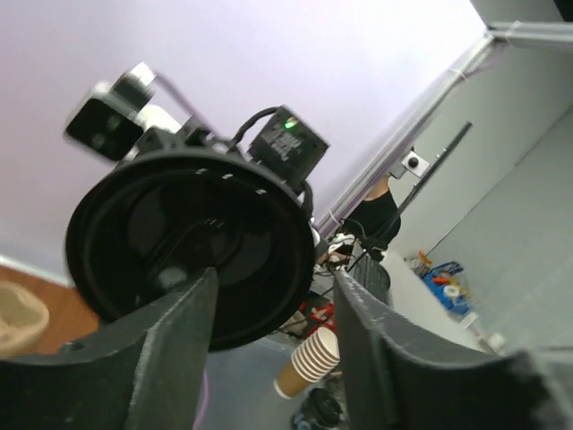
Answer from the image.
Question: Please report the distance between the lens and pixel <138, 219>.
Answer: The range from the camera to pixel <138, 219> is 134 mm.

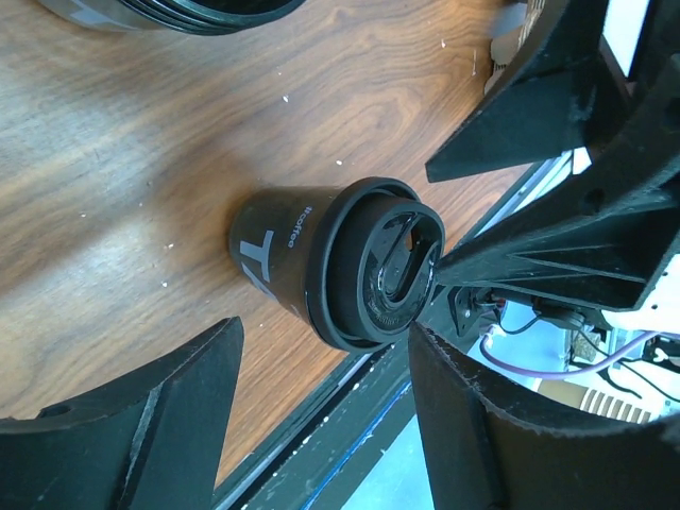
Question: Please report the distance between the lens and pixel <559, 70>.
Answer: The range from the camera to pixel <559, 70> is 167 mm.

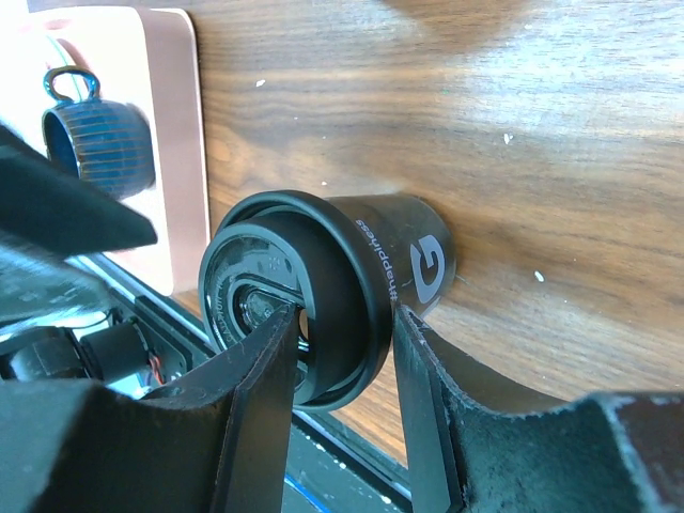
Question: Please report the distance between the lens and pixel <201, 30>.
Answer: The range from the camera to pixel <201, 30> is 308 mm.

